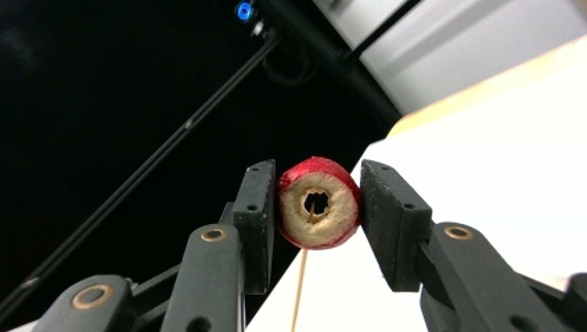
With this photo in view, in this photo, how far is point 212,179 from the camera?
133.2 centimetres

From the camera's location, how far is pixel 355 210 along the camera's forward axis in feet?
0.323

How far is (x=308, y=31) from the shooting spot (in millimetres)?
1447

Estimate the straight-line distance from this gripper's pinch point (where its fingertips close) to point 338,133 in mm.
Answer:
1570

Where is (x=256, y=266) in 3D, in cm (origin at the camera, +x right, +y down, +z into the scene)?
(-0.9, 2.6, 7.7)

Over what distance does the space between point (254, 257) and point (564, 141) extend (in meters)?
0.298

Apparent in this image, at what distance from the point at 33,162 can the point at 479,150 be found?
1363 mm

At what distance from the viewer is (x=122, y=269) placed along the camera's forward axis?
1145 mm

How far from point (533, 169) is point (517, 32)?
52.17 inches

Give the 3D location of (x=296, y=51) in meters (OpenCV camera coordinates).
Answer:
(0.021, -0.593, 1.567)

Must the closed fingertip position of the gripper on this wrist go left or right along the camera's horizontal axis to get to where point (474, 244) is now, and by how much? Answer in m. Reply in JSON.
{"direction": "right", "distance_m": 0.030}

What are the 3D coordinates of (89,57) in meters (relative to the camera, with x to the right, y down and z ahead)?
(-0.806, -0.428, 1.181)

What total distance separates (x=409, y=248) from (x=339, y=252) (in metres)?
0.357

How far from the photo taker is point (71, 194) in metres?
1.111

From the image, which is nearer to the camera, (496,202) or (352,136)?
(496,202)

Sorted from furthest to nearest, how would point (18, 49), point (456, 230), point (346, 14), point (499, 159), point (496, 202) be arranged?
point (346, 14) > point (18, 49) > point (499, 159) > point (496, 202) > point (456, 230)

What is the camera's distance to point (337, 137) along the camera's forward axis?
164.4 centimetres

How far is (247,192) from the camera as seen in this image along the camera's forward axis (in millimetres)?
84

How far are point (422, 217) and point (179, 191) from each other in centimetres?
130.2

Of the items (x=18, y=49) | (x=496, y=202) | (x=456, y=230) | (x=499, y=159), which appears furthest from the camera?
(x=18, y=49)

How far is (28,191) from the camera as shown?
1.061 metres

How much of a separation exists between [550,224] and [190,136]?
50.41 inches

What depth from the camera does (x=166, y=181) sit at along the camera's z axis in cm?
124.9

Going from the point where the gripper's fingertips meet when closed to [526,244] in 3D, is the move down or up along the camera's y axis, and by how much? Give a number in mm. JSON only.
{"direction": "down", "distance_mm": 50}

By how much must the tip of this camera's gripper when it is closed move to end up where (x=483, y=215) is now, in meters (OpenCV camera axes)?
(0.159, 0.037, 0.151)

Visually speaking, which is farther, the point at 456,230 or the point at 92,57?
the point at 92,57

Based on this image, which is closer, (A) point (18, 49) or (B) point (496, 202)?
(B) point (496, 202)
